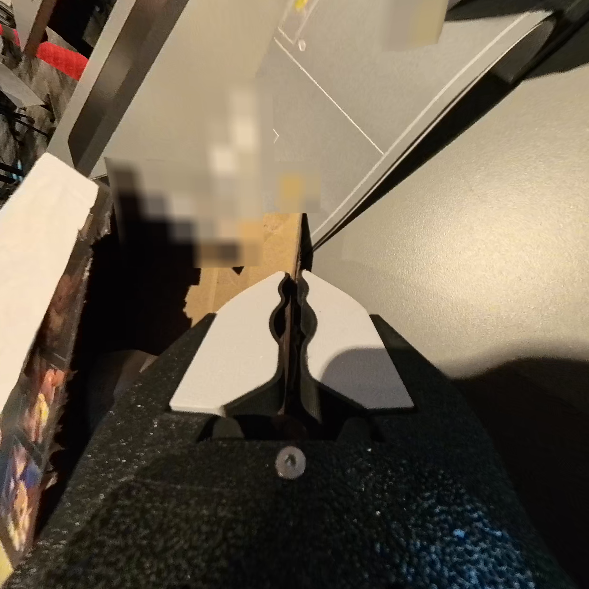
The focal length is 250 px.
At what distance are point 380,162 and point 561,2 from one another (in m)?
0.073

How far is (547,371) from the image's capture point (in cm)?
9.7

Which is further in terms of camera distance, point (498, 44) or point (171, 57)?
point (171, 57)

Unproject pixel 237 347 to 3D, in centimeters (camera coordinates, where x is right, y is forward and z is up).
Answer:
(-1.8, 8.0, -1.7)

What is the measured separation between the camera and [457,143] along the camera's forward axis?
0.120m

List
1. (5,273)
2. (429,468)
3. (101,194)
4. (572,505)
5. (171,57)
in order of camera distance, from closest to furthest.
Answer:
(429,468) < (572,505) < (101,194) < (5,273) < (171,57)

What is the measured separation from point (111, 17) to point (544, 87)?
1.769 feet

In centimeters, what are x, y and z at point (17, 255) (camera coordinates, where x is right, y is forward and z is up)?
(-17.6, 15.7, 2.5)

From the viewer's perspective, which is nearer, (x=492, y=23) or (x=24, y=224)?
(x=492, y=23)

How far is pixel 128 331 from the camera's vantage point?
236 millimetres

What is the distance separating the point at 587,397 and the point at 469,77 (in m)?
0.130

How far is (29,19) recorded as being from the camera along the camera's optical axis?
38.67 inches

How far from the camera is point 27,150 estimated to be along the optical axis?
3344 millimetres

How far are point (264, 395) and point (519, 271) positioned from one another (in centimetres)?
11.6

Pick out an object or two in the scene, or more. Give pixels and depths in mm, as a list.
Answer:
- grey instruction booklet (334, 105): 129 mm
- printed box (38, 366): 147 mm
- grey table (462, 255): 115 mm

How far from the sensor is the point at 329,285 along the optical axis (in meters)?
0.112

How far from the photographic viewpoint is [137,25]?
308mm

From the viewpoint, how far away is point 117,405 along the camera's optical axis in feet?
0.206
